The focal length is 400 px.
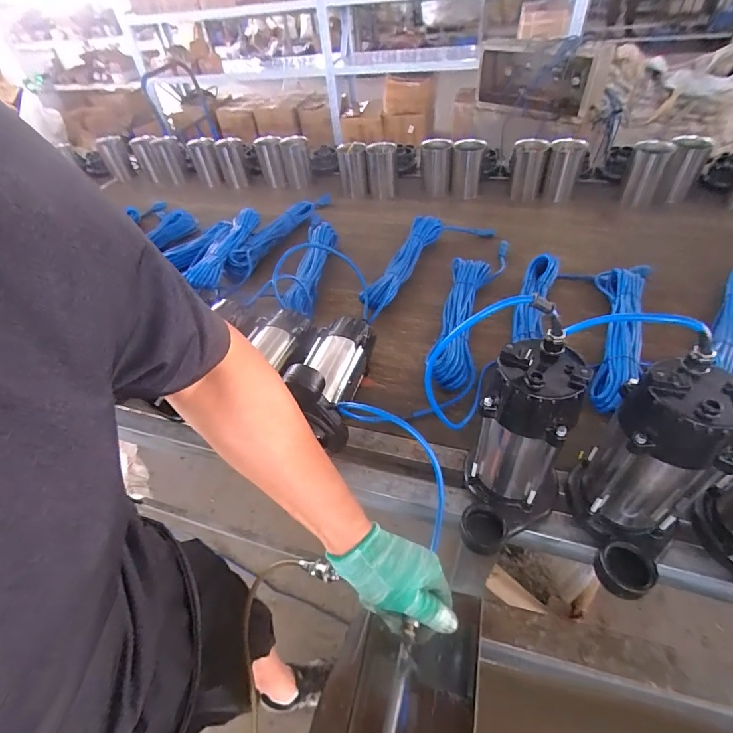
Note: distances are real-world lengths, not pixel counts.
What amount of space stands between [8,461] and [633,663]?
56.0 cm

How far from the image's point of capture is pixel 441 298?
0.849m

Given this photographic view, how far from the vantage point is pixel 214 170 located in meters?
1.379

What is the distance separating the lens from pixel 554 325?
39.9cm

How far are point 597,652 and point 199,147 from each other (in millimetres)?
1614

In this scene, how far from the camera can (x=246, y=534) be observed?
3.932 ft

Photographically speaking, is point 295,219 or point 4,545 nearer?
point 4,545

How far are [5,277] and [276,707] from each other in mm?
1193

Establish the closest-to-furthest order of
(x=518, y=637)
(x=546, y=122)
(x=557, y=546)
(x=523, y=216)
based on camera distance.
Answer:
(x=518, y=637) < (x=557, y=546) < (x=523, y=216) < (x=546, y=122)

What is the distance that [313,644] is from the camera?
109.7 cm

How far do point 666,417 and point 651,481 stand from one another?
5.09 inches

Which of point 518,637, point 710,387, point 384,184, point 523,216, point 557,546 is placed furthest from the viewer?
point 384,184

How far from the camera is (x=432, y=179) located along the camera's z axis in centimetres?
126.2

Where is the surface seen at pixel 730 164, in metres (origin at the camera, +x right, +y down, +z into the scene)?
(0.918, -0.508, 1.000)

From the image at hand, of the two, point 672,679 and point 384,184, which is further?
point 384,184

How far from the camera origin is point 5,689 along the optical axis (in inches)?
7.41

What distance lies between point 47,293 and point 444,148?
1122 millimetres

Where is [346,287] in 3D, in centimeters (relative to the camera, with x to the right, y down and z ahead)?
(-4.4, -17.9, 89.6)

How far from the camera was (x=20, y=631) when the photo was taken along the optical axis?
189mm

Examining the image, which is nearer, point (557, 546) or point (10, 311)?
point (10, 311)

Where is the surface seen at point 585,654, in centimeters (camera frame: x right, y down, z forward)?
(23.1, 30.5, 41.9)

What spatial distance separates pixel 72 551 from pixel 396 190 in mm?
1247

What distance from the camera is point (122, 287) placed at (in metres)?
0.230
